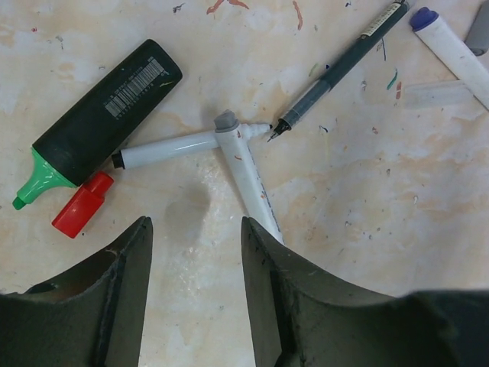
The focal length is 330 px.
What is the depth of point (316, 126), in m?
0.189
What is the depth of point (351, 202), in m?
0.202
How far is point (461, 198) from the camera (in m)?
0.222
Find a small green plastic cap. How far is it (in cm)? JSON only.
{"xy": [48, 179], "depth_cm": 14.8}
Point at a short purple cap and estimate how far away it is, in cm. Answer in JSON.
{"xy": [425, 15], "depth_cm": 18.5}
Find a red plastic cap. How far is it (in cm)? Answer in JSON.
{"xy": [72, 218], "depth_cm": 15.5}
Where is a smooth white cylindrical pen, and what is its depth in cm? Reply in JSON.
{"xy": [230, 135], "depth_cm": 15.8}
